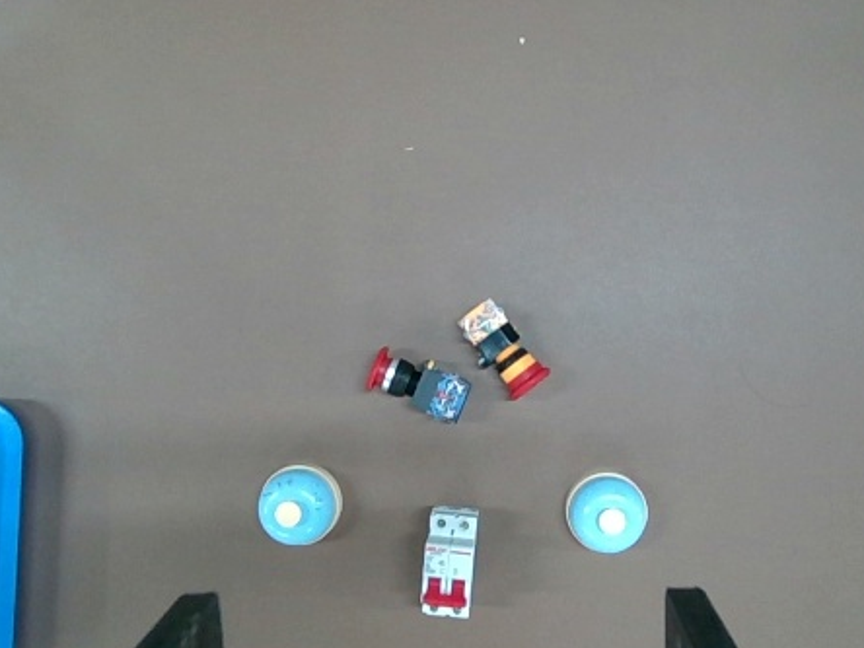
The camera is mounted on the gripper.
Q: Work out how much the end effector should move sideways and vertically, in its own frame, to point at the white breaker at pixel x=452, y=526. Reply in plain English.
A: To center the white breaker at pixel x=452, y=526 on the tool axis, the gripper moves 0.016 meters to the left and 0.134 meters down.
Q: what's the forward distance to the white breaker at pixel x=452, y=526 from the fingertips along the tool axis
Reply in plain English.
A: The axial distance from the jaws to the white breaker at pixel x=452, y=526 is 0.391 meters.
